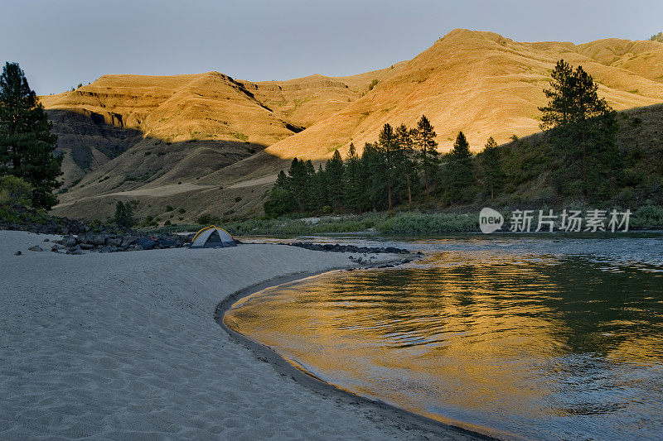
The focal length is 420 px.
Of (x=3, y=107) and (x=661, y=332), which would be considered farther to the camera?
(x=3, y=107)

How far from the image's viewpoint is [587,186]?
4959cm

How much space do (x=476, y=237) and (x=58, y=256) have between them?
3607 centimetres

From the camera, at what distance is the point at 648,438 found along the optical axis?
5293 mm

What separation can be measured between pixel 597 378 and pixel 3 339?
399 inches

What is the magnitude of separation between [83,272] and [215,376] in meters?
10.2

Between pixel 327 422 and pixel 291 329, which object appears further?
pixel 291 329

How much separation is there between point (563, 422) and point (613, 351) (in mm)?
3718

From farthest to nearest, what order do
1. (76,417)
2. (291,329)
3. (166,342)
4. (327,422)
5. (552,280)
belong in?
(552,280)
(291,329)
(166,342)
(327,422)
(76,417)

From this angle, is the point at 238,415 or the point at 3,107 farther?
the point at 3,107

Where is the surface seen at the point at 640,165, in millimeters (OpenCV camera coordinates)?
(39745, -7149, 54250)

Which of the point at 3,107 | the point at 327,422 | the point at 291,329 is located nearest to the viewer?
the point at 327,422

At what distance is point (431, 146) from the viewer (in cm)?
7775

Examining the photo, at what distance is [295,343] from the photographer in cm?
1023

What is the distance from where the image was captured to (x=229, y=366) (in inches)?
307

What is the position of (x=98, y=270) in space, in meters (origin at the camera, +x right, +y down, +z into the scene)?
(-8.55, 1.82, 15.45)

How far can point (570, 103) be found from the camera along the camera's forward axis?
53.8 metres

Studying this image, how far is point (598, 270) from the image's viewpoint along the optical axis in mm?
19547

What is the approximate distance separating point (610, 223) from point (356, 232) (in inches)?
1202

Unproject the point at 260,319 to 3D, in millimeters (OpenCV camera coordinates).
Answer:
(-2143, 3007, 12742)

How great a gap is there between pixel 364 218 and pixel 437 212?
42.2ft

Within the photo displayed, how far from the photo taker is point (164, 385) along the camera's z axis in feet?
20.5

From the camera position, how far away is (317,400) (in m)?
6.54
